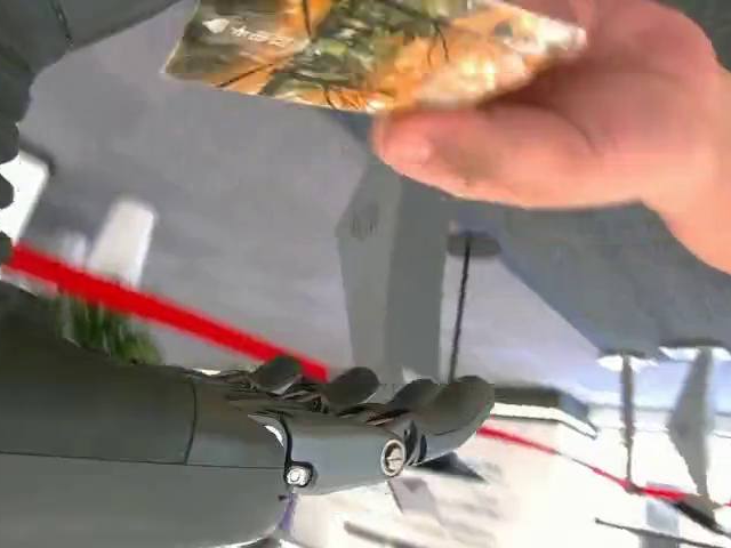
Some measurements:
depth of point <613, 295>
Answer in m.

2.653m

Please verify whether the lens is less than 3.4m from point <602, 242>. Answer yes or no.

yes

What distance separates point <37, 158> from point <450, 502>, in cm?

467.3cm

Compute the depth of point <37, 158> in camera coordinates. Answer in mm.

2291mm

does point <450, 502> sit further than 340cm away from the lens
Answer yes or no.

yes

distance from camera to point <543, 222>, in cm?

208.2cm

